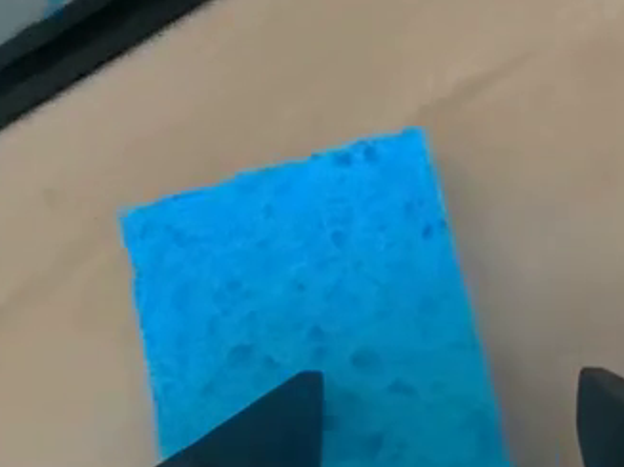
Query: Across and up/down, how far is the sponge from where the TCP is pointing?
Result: To aim the arm at the sponge, jog it 2.9 centimeters left and 1.8 centimeters up.
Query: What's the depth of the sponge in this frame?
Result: Along the camera's viewing axis, the sponge is 11.4 centimeters out.
